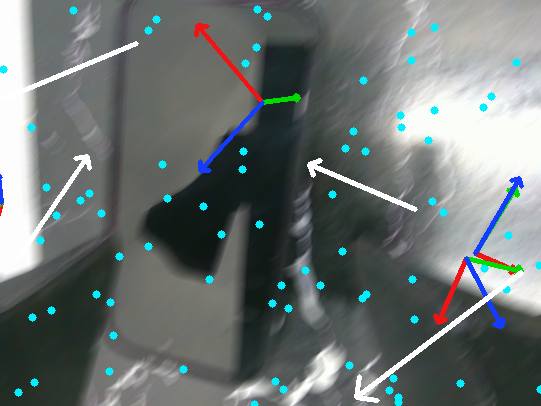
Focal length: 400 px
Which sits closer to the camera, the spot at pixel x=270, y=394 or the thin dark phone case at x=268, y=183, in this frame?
thin dark phone case at x=268, y=183

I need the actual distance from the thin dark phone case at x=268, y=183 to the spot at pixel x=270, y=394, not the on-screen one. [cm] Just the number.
9.7

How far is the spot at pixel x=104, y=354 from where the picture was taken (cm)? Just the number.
19.3

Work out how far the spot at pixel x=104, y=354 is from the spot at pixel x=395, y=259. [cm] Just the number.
15.0

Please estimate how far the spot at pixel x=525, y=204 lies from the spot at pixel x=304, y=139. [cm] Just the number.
7.7

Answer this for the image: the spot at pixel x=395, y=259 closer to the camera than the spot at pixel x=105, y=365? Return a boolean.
true

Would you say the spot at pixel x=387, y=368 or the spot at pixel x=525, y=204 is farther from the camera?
spot at pixel x=525, y=204

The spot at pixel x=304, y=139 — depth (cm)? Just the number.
14.4

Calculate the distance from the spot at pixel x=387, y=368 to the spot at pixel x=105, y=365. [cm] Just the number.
14.1

